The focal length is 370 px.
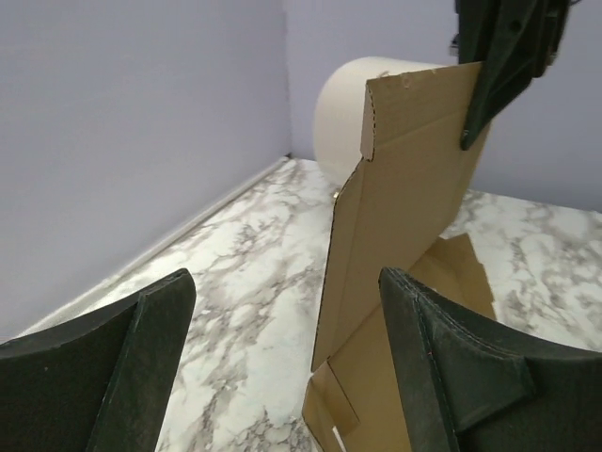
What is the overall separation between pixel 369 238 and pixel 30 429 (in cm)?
16.6

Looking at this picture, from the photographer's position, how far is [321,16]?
2.509 ft

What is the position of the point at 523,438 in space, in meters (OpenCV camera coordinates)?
(0.036, 0.034, 0.059)

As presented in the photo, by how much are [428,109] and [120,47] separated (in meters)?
0.46

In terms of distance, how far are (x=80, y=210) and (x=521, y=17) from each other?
0.52 metres

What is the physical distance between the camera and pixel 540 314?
458 mm

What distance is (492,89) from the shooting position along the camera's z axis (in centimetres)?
25.6

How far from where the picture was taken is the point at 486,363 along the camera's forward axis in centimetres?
6.5

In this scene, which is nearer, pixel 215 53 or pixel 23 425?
pixel 23 425

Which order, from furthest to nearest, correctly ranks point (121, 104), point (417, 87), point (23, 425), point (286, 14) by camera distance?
point (286, 14) > point (121, 104) > point (417, 87) > point (23, 425)

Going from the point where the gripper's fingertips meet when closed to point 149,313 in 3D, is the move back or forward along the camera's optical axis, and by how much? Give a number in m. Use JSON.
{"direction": "back", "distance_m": 0.045}

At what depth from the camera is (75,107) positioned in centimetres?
45.1

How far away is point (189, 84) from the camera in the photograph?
606 millimetres

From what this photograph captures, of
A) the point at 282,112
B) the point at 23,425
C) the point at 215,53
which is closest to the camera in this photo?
the point at 23,425

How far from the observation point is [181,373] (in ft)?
1.29

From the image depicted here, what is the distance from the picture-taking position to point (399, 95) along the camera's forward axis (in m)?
0.16

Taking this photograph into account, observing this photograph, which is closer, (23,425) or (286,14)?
(23,425)

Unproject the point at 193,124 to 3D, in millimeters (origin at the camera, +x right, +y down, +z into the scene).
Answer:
(-192, -183, 636)

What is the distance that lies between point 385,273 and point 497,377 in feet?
0.27

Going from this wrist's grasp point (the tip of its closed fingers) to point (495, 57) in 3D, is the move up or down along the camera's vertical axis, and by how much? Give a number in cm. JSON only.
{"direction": "up", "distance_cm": 13.4}

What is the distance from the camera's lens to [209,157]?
0.69 m

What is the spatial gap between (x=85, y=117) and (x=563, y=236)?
737 millimetres

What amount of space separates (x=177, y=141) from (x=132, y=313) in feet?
1.86

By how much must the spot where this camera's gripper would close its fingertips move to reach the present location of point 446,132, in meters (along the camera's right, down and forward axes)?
(0.097, -0.081, 0.084)

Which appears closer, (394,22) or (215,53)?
(215,53)

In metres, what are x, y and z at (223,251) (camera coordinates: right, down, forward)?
(-0.128, 0.033, 0.581)

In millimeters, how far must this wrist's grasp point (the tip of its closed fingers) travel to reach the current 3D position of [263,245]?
450
